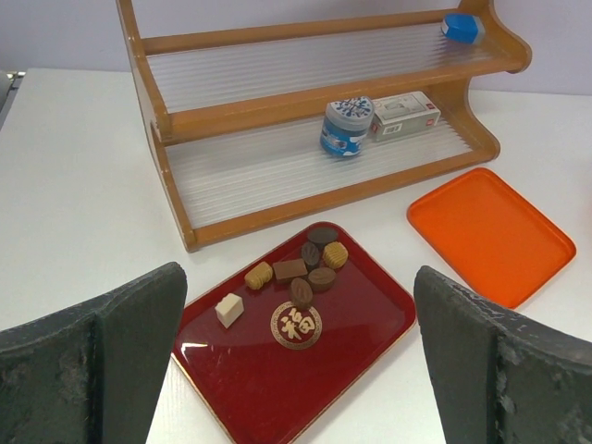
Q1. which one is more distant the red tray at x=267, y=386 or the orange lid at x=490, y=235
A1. the orange lid

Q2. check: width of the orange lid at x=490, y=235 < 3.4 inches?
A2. no

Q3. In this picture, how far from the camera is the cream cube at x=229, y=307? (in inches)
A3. approximately 16.1 inches

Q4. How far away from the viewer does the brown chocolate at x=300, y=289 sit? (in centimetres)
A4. approximately 44.3 centimetres

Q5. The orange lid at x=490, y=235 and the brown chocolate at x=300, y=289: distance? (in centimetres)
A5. approximately 28.9 centimetres

